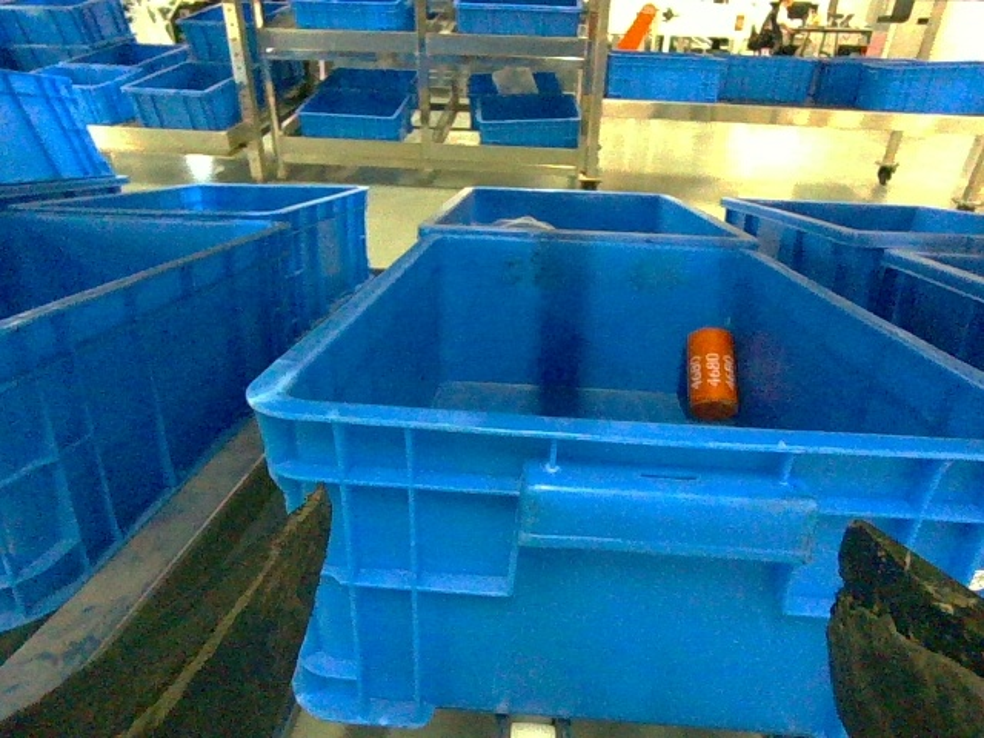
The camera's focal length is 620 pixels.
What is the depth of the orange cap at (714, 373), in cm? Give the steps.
Real size ≈ 4.3 cm
Endpoints: (687, 375), (734, 372)
Size in the image = √((734 − 687)² + (375 − 372)²) = 47 px
Depth = focal length × real size / size in the image = 620 × 4.3 / 47 = 56.7 cm
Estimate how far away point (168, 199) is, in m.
0.97
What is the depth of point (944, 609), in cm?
7.8
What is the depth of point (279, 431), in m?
0.23
